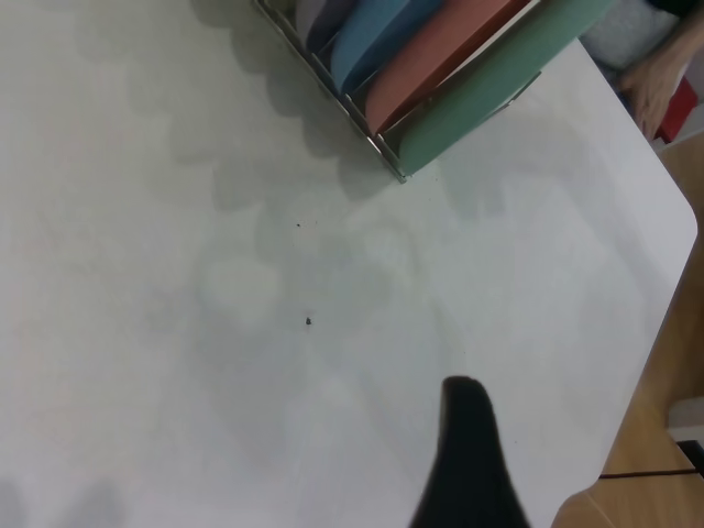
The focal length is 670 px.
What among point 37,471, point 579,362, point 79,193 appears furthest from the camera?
point 579,362

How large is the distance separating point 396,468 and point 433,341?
97mm

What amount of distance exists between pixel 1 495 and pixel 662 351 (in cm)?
213.8

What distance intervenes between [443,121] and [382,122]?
0.041 meters

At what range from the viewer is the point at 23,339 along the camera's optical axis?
33.0 cm

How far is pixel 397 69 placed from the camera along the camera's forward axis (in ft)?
1.283

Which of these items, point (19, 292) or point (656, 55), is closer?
point (19, 292)

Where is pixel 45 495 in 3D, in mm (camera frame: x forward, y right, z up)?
(315, -145, -104)

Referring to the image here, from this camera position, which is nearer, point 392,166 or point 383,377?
point 383,377

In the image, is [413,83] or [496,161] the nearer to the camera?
[413,83]

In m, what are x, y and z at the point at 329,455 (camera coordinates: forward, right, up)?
(0.409, -0.018, -0.112)

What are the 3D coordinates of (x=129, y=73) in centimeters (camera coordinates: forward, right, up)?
(40.9, -13.8, 12.0)

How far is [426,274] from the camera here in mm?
505

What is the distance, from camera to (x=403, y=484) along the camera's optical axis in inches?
17.10

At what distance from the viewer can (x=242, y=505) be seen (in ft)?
1.209

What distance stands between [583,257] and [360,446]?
31.9 centimetres

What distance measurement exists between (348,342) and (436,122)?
15.2 cm

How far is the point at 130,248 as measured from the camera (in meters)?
0.376

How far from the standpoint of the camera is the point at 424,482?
1.458 feet

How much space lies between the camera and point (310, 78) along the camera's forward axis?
497 millimetres

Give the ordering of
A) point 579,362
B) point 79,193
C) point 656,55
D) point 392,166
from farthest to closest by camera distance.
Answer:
1. point 656,55
2. point 579,362
3. point 392,166
4. point 79,193

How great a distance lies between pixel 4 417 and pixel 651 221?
64.6 centimetres

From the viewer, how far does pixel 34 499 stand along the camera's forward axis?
1.022 feet
